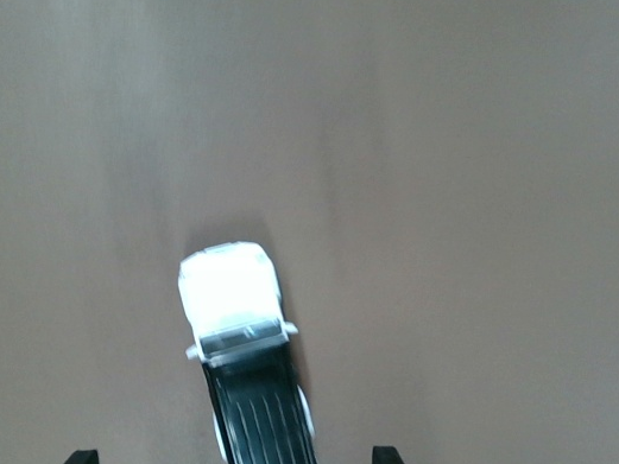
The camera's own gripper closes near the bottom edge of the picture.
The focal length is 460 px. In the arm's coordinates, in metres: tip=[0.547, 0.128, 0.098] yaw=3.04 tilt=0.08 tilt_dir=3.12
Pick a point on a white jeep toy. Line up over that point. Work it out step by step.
White jeep toy: pixel (244, 374)
Where the gripper would land: (236, 396)
Offset right in the picture ≈ 0.004 m
Offset up in the picture ≈ 0.010 m
Picture right, in the arm's axes = (cos(yaw), sin(yaw)) = (cos(3.04), sin(3.04)) = (-0.995, 0.101)
Picture up, in the arm's axes = (-sin(yaw), cos(yaw)) = (-0.101, -0.995)
Move = offset right × picture right + offset up × picture up = 0.004 × (-0.995, 0.101) + 0.010 × (-0.101, -0.995) = (-0.005, -0.010) m
Target = tip + move = (0.547, 0.128) + (-0.005, -0.010) = (0.542, 0.118) m
Distance to move = √((-0.005)² + (-0.010)²) = 0.011 m
Lined up before the move (within 0.02 m)? 0.011 < 0.02, so yes
